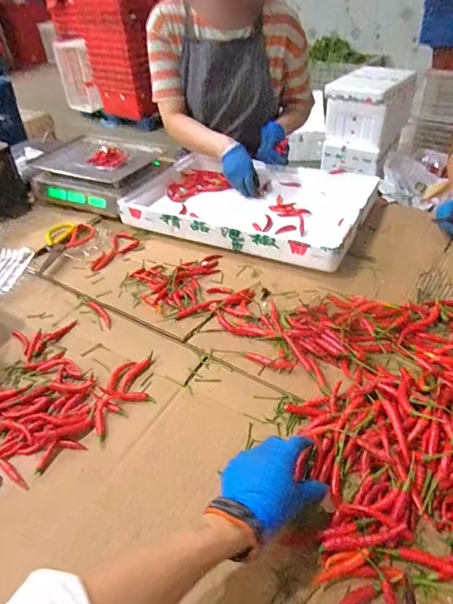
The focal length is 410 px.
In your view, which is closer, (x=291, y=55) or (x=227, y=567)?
(x=227, y=567)

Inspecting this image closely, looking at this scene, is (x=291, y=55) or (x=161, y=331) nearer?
(x=161, y=331)

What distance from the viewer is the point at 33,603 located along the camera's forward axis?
278mm

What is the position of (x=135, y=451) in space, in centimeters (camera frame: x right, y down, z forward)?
(-12.1, 19.8, 54.8)

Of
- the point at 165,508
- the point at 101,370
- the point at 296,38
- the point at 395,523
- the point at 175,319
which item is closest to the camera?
the point at 395,523

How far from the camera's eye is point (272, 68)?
3.367ft

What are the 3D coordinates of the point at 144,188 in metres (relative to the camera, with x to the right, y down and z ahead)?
(-0.202, -0.281, 1.022)

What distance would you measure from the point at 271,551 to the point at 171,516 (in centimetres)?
11.9

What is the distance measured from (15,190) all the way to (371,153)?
1893 millimetres

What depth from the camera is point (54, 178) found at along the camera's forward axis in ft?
3.503

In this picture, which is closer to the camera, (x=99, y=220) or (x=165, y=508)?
(x=165, y=508)

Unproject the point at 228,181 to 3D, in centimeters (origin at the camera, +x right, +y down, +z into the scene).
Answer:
(0.6, -29.9, 102.7)

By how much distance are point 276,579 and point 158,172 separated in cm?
92.5

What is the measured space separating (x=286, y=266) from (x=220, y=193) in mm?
318

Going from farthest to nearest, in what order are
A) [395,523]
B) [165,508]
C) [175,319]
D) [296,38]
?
[296,38] > [175,319] > [165,508] > [395,523]

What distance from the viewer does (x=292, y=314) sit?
0.709 m

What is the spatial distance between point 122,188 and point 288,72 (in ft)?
1.720

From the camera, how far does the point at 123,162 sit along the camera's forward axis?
104.9 cm

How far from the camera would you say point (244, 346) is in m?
0.663

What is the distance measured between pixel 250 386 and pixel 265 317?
0.472ft

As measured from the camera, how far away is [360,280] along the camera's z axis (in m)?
0.777

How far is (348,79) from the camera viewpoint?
2.321 m

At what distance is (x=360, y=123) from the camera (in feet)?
7.360
